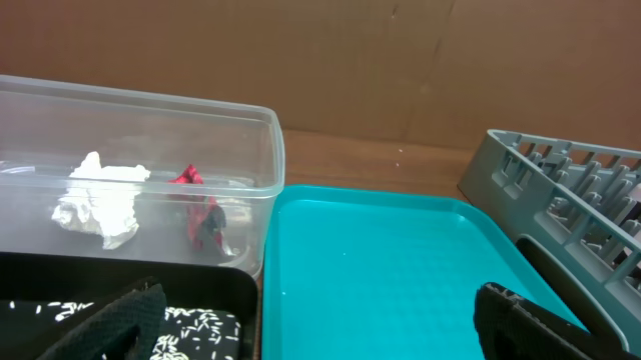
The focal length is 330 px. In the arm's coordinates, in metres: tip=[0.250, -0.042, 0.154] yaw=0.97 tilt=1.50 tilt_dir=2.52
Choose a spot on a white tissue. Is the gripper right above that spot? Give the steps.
White tissue: at (94, 209)
Spot straight below the gripper: below the image
Error right in the image ≈ -0.151 m
Error up in the image ≈ 0.130 m
Image right, in the arm's axes = (cos(yaw), sin(yaw)) = (cos(0.97), sin(0.97)) = (0.565, 0.825)
Image up, in the arm's axes = (-sin(yaw), cos(yaw)) = (-0.825, 0.565)
Move = error right × image right + error up × image up = -0.151 × (0.565, 0.825) + 0.130 × (-0.825, 0.565) = (-0.193, -0.051) m
Goal = tip + move = (0.250, -0.042) + (-0.193, -0.051) = (0.057, -0.093) m
Length of the move = √((-0.193)² + (-0.051)²) = 0.200 m
Lined up (within 0.02 m)? 0.200 ≥ 0.02, so no
